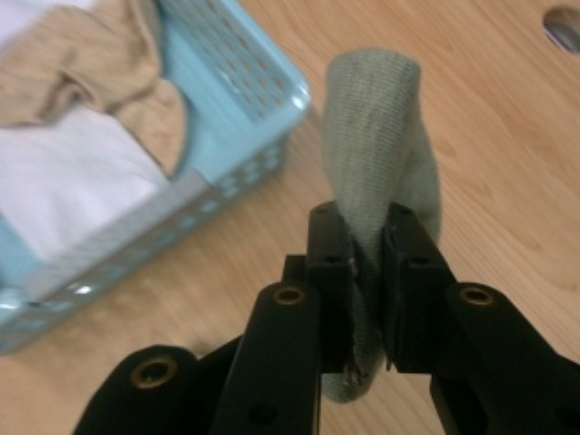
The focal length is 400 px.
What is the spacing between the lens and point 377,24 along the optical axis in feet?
0.98

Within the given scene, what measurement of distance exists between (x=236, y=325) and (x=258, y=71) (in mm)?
142

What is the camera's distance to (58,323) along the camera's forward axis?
228 mm

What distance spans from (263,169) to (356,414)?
149mm

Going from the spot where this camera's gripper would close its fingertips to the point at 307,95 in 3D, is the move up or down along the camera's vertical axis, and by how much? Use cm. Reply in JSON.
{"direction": "up", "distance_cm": 6.3}

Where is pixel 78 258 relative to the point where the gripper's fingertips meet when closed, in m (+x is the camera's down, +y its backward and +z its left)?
(0.009, -0.046, 0.098)

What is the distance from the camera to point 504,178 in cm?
26.3

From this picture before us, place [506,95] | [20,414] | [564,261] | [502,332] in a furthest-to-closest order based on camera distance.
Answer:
[506,95]
[564,261]
[20,414]
[502,332]

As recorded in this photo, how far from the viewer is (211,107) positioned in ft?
0.89

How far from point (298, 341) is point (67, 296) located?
0.18 meters

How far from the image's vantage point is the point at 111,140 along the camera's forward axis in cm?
24.4

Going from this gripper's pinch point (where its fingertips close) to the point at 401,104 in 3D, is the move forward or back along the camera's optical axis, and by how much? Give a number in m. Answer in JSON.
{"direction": "back", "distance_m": 0.032}

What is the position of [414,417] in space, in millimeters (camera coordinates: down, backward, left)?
(113, -217, -70)

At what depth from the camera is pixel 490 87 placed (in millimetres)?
285

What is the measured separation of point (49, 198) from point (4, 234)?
0.05 meters

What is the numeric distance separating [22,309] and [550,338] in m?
0.27

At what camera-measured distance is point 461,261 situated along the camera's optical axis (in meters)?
0.24

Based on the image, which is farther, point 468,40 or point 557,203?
point 468,40

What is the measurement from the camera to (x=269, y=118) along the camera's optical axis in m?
0.18

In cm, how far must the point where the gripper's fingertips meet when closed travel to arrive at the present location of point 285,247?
13.5

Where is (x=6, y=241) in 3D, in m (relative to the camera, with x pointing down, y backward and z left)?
(0.014, -0.241, 0.164)

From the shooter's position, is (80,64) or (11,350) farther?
(80,64)

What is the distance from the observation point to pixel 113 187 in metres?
0.23

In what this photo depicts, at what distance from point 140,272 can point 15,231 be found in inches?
3.06

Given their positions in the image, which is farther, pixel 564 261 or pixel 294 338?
pixel 564 261

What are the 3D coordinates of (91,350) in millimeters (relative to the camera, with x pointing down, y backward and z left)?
(73, -224, 108)

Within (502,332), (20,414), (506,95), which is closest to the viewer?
(502,332)
